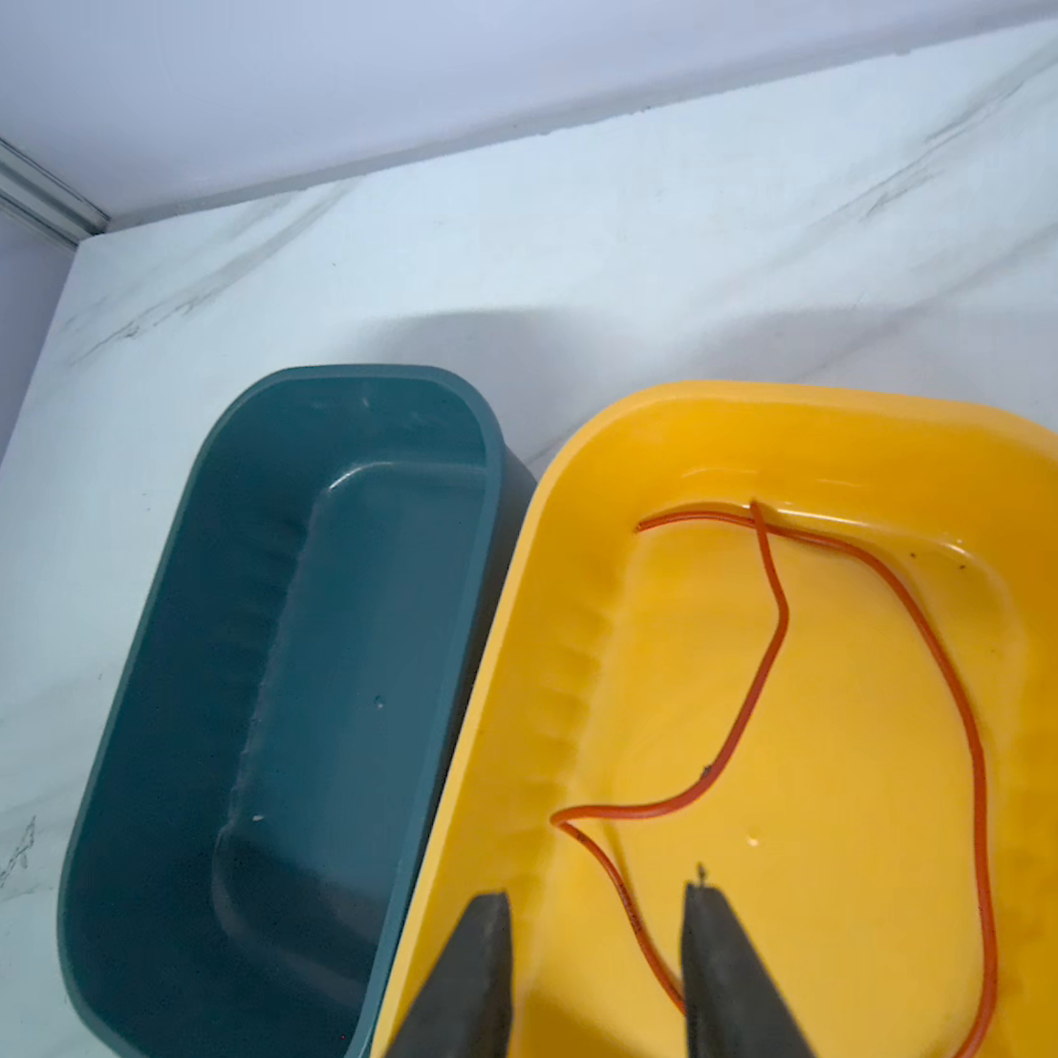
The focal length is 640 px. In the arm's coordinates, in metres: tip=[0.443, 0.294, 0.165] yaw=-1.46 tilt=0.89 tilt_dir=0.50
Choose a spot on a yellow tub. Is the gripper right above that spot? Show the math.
Yellow tub: at (827, 830)
Spot straight below the gripper: (758, 848)
Gap right in the picture: about 0.022 m
Gap up in the picture: about 0.006 m
Picture right, in the arm's axes = (cos(yaw), sin(yaw)) = (cos(-1.46), sin(-1.46)) = (0.111, -0.994)
Picture up, in the arm's axes = (-sin(yaw), cos(yaw)) = (0.994, 0.111)
Move = gap right * picture right + gap up * picture up = 0.022 * (0.111, -0.994) + 0.006 * (0.994, 0.111) = (0.008, -0.021) m
Goal = tip + move = (0.443, 0.294) + (0.008, -0.021) = (0.451, 0.273) m
Length of the move = sqrt(0.008^2 + (-0.021)^2) = 0.022 m
Lined up (within 0.02 m)? 0.022 >= 0.02, so no
